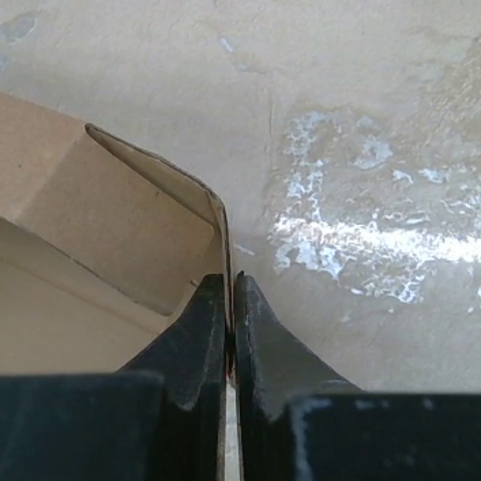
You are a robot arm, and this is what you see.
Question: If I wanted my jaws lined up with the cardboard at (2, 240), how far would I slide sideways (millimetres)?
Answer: 111 millimeters to the left

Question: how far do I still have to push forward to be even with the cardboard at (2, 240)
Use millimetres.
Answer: 76 millimeters

